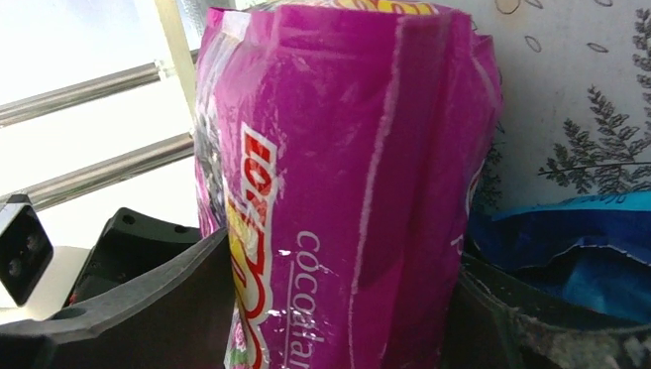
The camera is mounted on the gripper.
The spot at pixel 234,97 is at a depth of 8.6 cm.
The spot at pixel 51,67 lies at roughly 58.8 cm from the camera.
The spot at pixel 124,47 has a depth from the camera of 61.8 cm.
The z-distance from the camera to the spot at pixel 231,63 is 9.2 cm.
